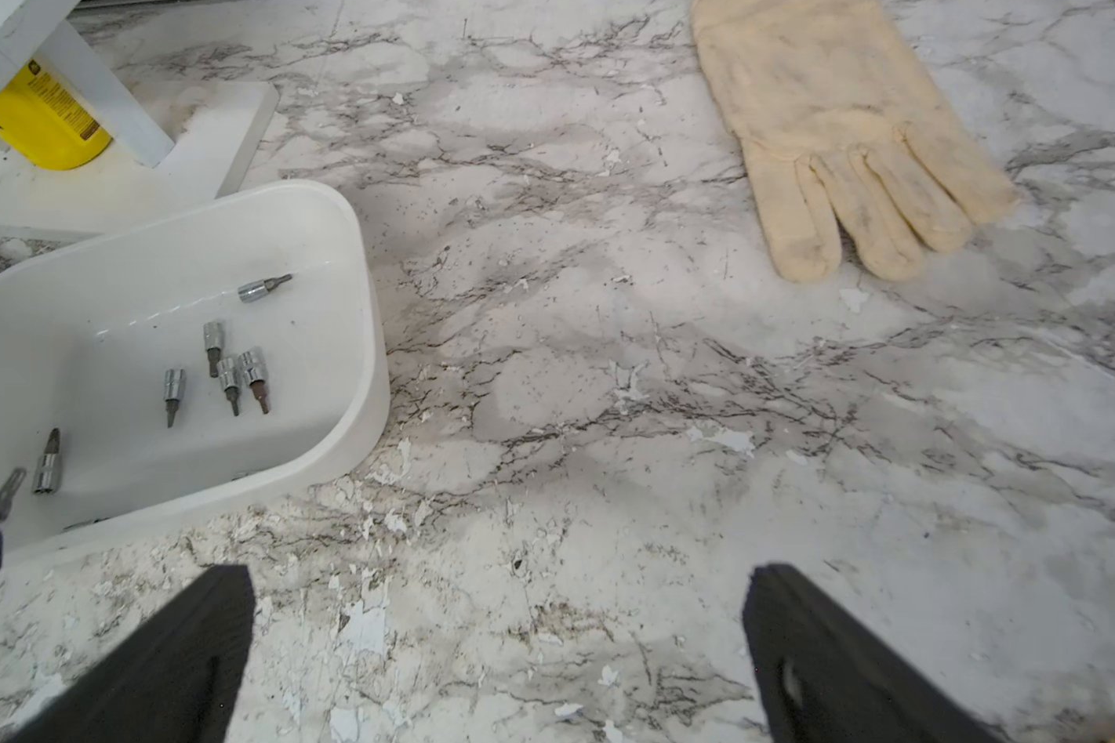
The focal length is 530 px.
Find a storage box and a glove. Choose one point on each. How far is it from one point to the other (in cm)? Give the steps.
Storage box: pixel (96, 353), depth ≈ 34.7 cm
Glove: pixel (828, 119), depth ≈ 33.7 cm
Gap in the image plane ≈ 49.6 cm
Depth gap = 34.7 − 33.7 = 1.0 cm
Total distance = √(gap in the image plane² + depth gap²) = √(49.6² + 1.0²) = 49.6 cm
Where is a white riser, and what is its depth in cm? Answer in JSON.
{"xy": [15, 196], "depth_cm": 40.8}
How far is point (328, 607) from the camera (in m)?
0.263
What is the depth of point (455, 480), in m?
0.282
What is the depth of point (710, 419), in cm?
27.7
